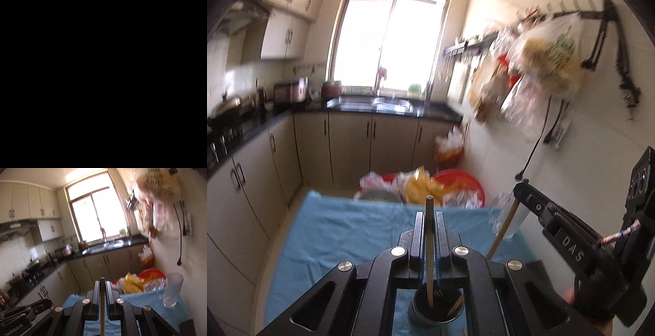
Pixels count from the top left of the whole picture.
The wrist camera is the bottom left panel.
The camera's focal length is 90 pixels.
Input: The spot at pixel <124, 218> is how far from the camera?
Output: 1.71 meters
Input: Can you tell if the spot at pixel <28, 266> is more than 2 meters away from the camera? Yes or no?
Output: no
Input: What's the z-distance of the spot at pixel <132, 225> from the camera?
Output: 1.61 meters
